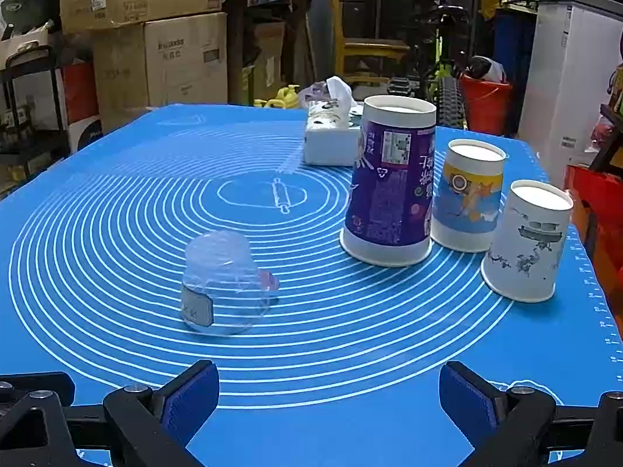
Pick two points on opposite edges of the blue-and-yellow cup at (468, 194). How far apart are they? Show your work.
True size ≈ 9.7 cm
Opposite edges: (458, 251), (478, 140)
Size in the image = √((478 - 458)² + (251 - 140)²) = 113 px
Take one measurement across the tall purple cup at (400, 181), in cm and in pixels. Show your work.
True size ≈ 6.3 cm
Opposite edges: (351, 179), (433, 183)
Size in the image = √((433 - 351)² + (183 - 179)²) = 82 px
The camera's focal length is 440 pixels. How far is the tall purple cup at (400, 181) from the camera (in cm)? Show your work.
Depth = focal length × true size / size in the image = 440 × 6.3 / 82 = 33.8 cm
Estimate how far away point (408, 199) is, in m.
0.318
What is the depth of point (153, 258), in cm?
34.1
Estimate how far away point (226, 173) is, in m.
0.488
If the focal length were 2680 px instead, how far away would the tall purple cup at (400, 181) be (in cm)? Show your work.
Depth = focal length × true size / size in the image = 2680 × 6.3 / 82 = 205.9 cm
